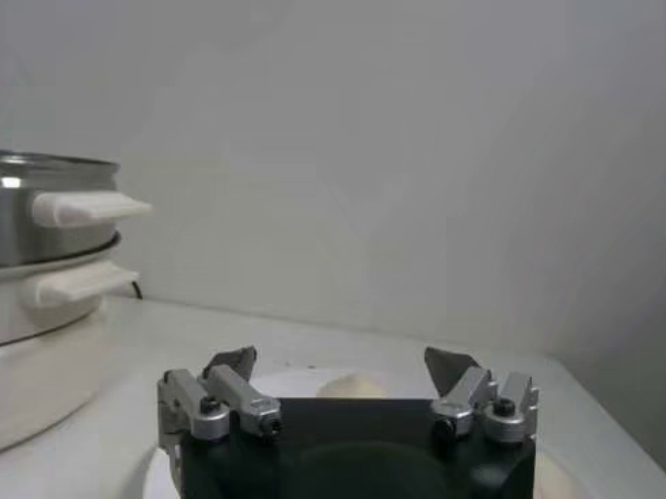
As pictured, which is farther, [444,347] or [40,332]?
[444,347]

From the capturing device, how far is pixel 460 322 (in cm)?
64.9

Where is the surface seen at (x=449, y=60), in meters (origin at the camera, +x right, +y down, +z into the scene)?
(0.152, -0.246, 0.591)

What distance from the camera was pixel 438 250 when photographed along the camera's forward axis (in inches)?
24.96

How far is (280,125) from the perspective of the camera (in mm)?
639

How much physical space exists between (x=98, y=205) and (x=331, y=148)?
1.209 feet

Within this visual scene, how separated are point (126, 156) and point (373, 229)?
39.2cm

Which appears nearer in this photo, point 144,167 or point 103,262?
point 103,262

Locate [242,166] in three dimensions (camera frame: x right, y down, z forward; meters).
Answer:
(-0.133, -0.122, 0.656)

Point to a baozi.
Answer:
[343, 384]

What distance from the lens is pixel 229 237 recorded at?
2.219 ft

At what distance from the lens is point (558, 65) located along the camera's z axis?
0.572m

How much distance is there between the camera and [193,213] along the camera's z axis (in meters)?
0.678

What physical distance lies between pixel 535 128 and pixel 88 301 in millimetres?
553

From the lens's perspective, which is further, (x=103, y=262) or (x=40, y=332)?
(x=103, y=262)

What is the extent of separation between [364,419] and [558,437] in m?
0.372

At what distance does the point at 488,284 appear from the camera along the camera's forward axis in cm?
63.2

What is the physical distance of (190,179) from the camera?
670mm
